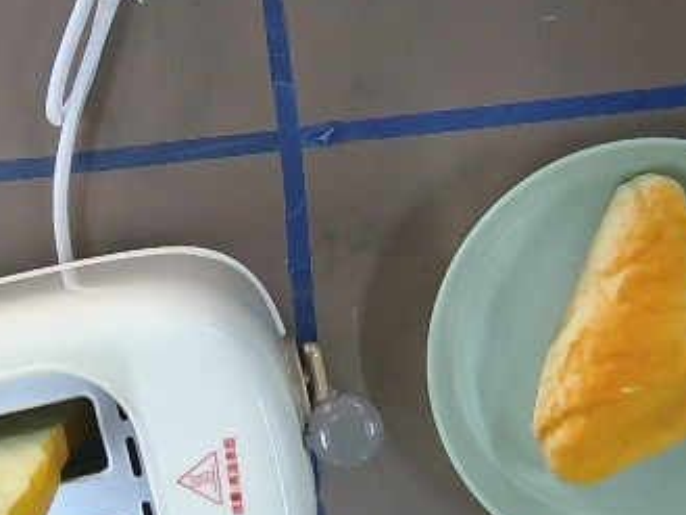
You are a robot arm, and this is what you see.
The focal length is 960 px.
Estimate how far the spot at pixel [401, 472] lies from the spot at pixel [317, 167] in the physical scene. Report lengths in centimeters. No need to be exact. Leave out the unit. 15
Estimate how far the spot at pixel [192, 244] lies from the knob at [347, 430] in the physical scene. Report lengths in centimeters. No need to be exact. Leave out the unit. 16
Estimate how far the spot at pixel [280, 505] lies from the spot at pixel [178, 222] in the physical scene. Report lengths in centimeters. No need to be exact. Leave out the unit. 19
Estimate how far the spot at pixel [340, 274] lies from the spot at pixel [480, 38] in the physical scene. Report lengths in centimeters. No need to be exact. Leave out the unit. 13
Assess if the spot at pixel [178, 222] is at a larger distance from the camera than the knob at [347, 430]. Yes.
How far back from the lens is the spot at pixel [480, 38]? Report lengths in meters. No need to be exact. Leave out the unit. 0.46
